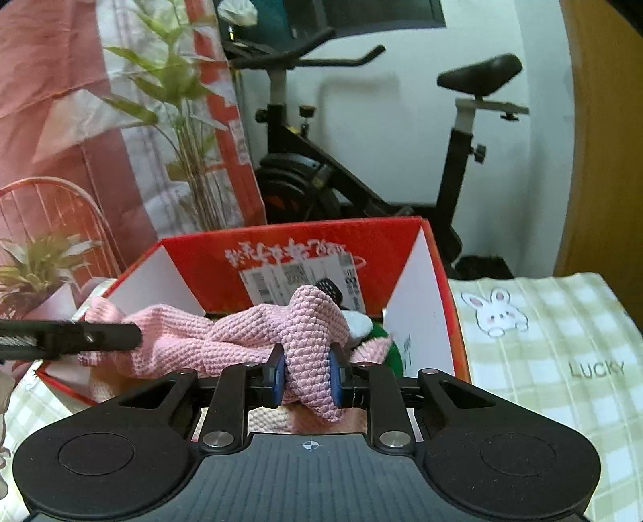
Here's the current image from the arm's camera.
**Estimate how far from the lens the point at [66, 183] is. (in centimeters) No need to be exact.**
Approx. 46 centimeters

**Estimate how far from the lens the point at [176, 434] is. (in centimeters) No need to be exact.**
Approx. 5 centimeters

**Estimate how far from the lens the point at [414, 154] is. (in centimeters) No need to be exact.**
Approx. 101 centimeters

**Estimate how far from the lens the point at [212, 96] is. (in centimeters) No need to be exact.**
Approx. 73 centimeters

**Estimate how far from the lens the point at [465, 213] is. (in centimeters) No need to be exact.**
Approx. 103 centimeters

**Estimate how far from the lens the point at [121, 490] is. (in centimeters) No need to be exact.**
Approx. 4 centimeters

